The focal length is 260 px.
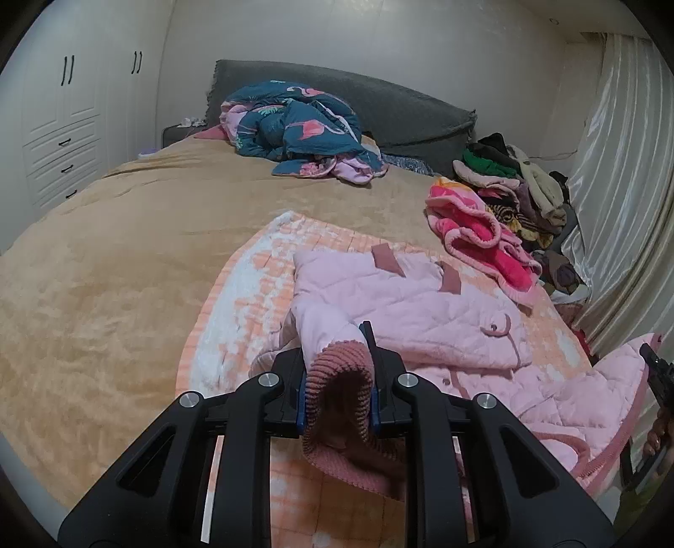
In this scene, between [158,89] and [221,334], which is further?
[158,89]

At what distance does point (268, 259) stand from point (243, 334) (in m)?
0.21

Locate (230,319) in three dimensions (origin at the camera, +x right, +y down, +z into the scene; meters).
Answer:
(-0.176, 0.085, 0.399)

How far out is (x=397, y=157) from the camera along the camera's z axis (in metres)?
1.81

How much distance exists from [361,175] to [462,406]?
1.13 m

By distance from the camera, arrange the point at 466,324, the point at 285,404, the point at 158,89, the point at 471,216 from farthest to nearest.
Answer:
the point at 158,89, the point at 471,216, the point at 466,324, the point at 285,404

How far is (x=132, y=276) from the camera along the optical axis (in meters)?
0.41

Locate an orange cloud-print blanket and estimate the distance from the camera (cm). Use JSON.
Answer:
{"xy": [253, 287], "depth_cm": 47.5}

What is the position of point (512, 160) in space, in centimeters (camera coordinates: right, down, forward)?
(131.7, -80.6, 148.3)

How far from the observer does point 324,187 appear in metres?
1.01

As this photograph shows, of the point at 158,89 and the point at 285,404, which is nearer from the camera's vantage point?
the point at 285,404

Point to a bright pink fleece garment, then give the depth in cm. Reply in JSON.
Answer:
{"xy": [480, 232], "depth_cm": 77.5}

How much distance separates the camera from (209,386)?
28.9cm

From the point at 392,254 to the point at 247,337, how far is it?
1.200 ft

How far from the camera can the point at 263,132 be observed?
3.908 ft

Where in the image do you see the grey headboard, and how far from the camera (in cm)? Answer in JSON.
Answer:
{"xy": [400, 106], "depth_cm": 168.4}

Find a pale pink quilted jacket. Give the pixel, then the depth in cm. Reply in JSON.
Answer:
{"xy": [426, 312], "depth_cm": 41.1}

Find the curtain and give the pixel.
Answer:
(624, 169)

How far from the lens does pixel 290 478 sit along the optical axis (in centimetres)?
21.3

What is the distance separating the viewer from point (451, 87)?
1.66 m

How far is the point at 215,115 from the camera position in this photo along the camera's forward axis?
1.67 metres

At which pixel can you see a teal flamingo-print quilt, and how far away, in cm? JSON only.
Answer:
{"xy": [299, 127], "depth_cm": 104.6}

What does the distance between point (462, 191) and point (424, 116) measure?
1.20 m
